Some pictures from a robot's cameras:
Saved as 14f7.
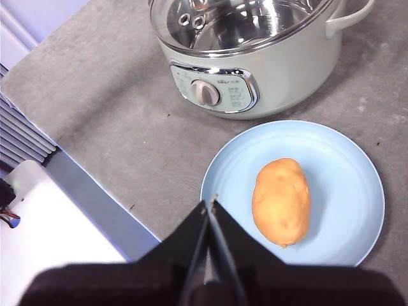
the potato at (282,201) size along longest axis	9 cm
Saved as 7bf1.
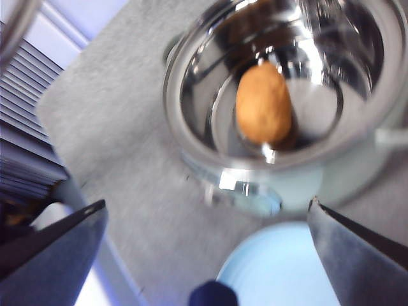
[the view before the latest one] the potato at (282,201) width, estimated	6 cm
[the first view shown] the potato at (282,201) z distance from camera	29 cm
